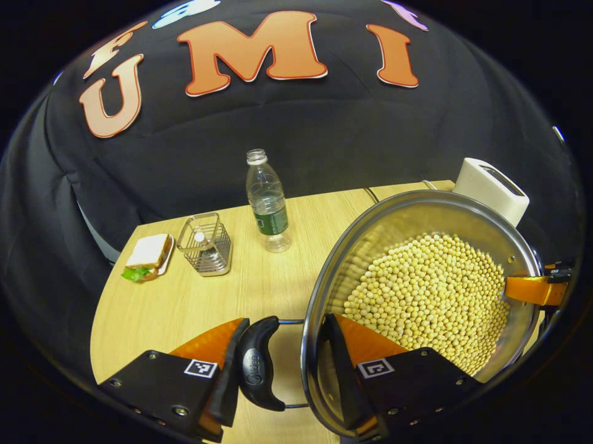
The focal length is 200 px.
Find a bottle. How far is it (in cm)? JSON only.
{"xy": [264, 185], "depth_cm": 29.2}
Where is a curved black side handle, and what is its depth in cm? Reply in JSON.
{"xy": [252, 356], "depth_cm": 8.7}
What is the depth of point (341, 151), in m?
0.52
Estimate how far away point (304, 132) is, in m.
0.48
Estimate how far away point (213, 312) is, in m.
0.29
